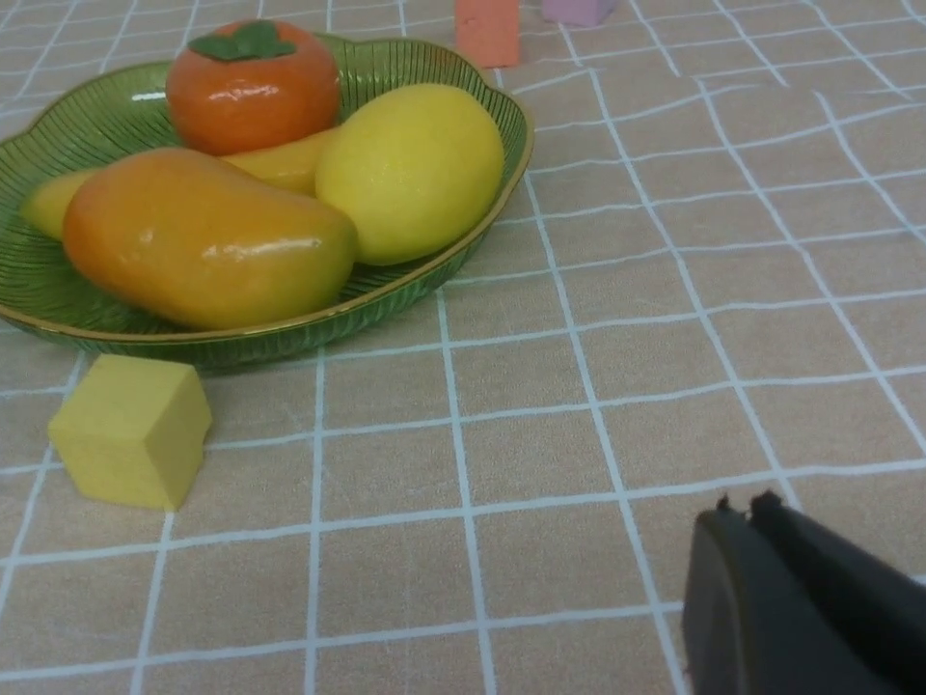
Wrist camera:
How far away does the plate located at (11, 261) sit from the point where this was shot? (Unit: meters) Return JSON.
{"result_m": 0.366}
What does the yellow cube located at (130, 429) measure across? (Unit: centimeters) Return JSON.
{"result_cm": 4.8}
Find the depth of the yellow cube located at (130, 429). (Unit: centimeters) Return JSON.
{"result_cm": 26.8}
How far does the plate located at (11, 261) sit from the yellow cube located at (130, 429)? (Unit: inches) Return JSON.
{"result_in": 5.6}
